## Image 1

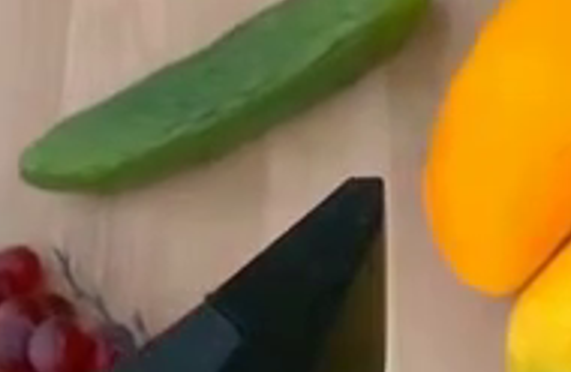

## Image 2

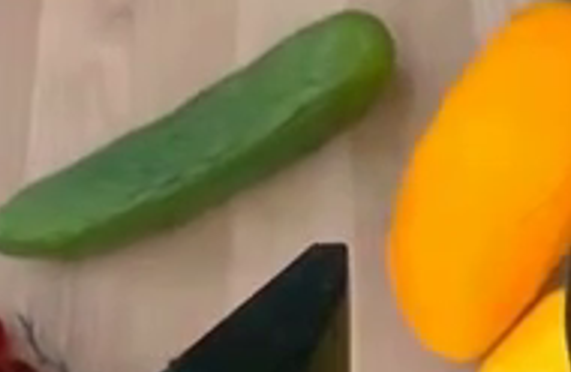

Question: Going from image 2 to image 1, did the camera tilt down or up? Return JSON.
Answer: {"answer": "down"}

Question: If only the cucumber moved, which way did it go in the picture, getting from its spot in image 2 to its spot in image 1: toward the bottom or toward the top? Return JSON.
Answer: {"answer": "toward the top"}

